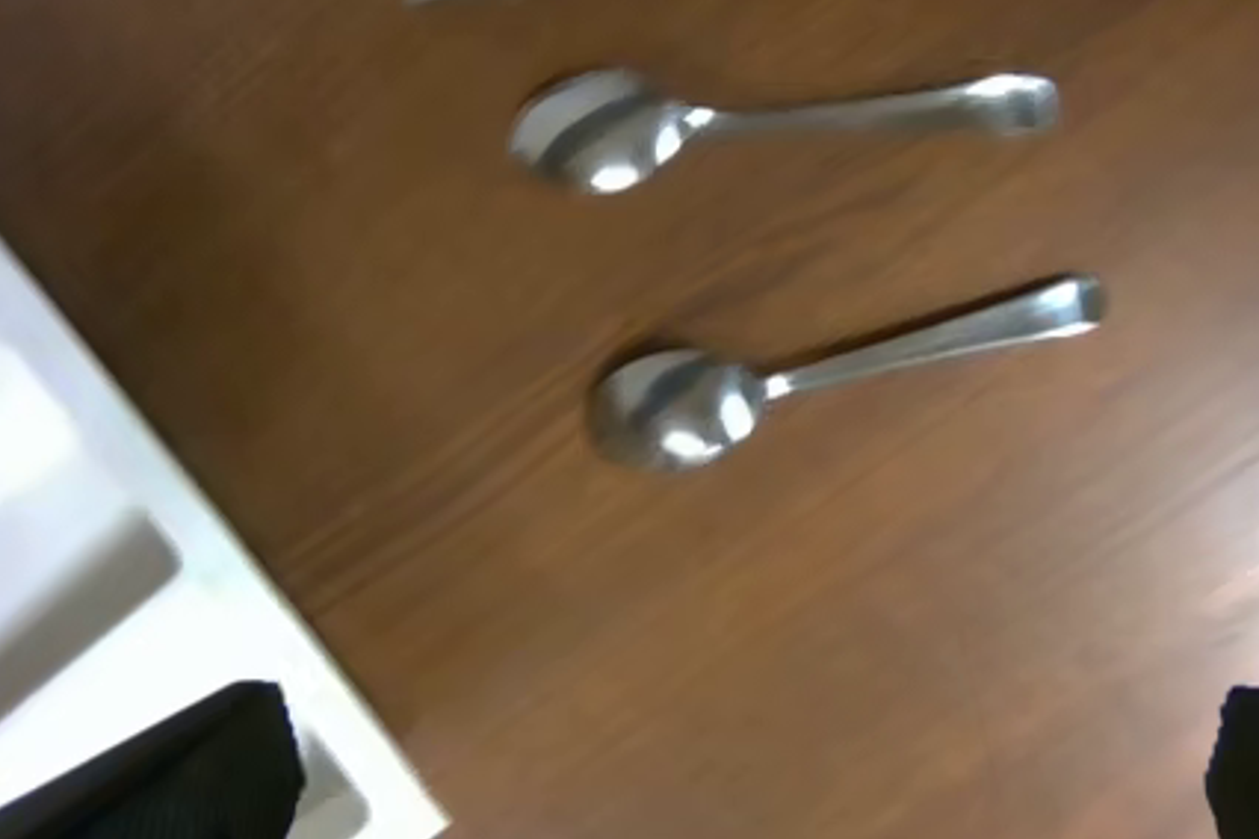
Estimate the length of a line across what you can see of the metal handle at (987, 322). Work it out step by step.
Actual size: about 9.9 cm
Opposite edges: (825, 357), (1102, 299)
Size in the image = sqrt((1102 - 825)^2 + (357 - 299)^2) = 283 px
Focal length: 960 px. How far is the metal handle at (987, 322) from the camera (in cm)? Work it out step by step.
Depth = focal length * actual size / size in the image = 960 * 9.9 / 283 = 33.6 cm
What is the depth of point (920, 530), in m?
0.343
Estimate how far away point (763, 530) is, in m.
0.345
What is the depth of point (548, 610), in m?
0.350
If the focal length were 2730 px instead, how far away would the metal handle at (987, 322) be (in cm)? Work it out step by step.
Depth = focal length * actual size / size in the image = 2730 * 9.9 / 283 = 95.5 cm
